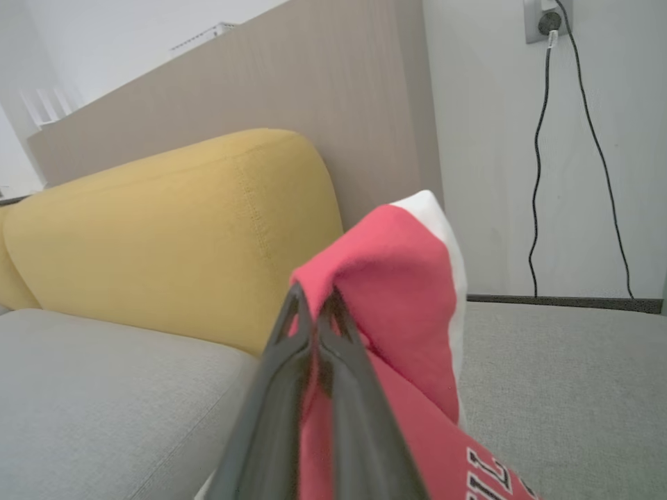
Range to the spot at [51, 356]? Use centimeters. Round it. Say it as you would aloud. sixty-six centimetres
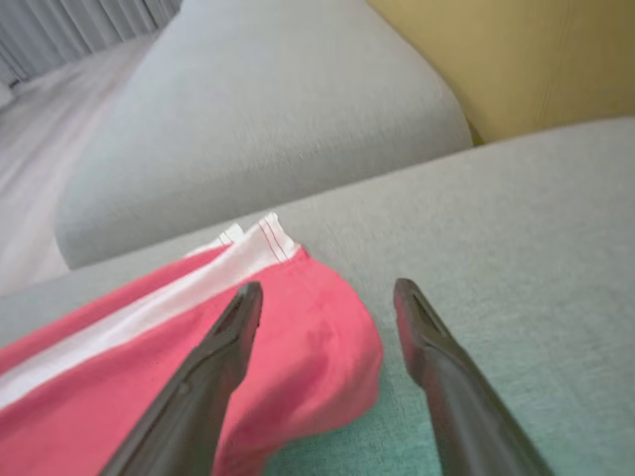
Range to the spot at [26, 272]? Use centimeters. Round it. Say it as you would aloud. ninety-four centimetres
